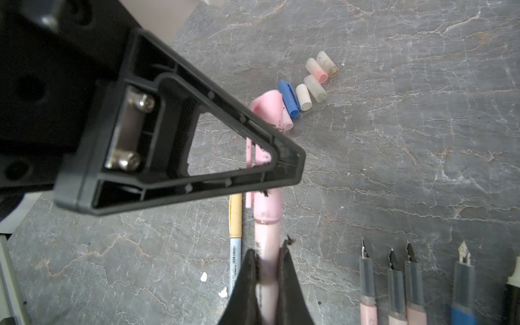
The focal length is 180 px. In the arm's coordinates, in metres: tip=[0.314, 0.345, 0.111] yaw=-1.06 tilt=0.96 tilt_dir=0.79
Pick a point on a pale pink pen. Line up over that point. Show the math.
Pale pink pen: at (266, 241)
Going straight down, the gripper lands at: (302, 257)
Gap right in the image: about 0.005 m, after correcting for the viewing angle (in raw pixels, the point is left of the landing spot)
Gap up in the image: about 0.009 m
Image right, in the arm's axes = (cos(yaw), sin(yaw)) = (cos(-1.06), sin(-1.06)) = (0.489, -0.872)
Image up, in the arm's axes = (-sin(yaw), cos(yaw)) = (0.872, 0.489)
Move = gap right * image right + gap up * image up = 0.005 * (0.489, -0.872) + 0.009 * (0.872, 0.489) = (0.010, 0.000) m
New position = tip + move = (0.314, 0.345) + (0.010, 0.000) = (0.324, 0.345) m
Distance to move = sqrt(0.010^2 + 0.000^2) = 0.010 m
Lined up before moving (within 0.02 m)? 0.010 < 0.02, so yes
